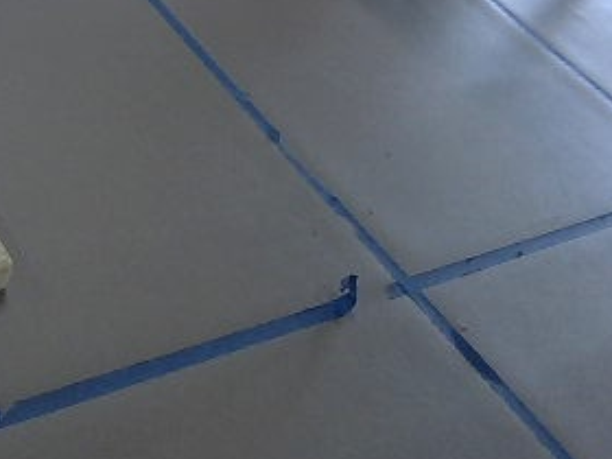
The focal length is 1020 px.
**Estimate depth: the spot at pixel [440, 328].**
Around 57.8 cm.

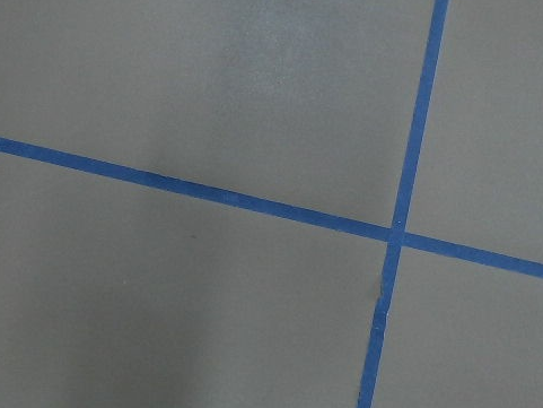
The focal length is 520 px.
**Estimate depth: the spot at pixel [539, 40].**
Around 40.5 cm.

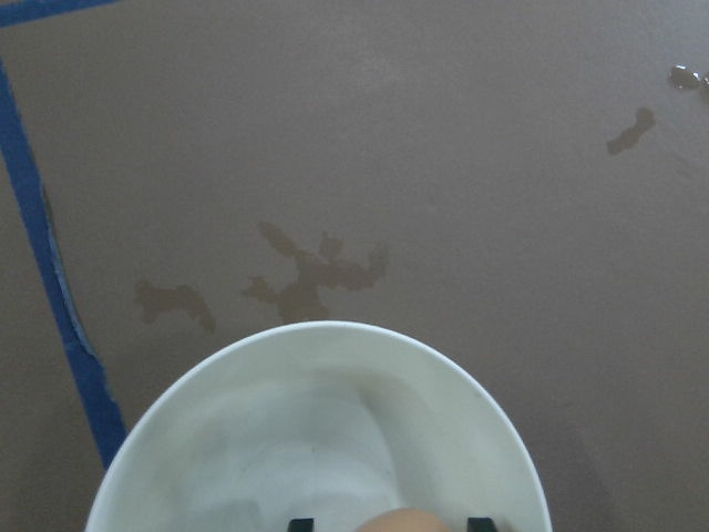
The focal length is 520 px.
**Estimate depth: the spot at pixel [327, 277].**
Around 20.1 cm.

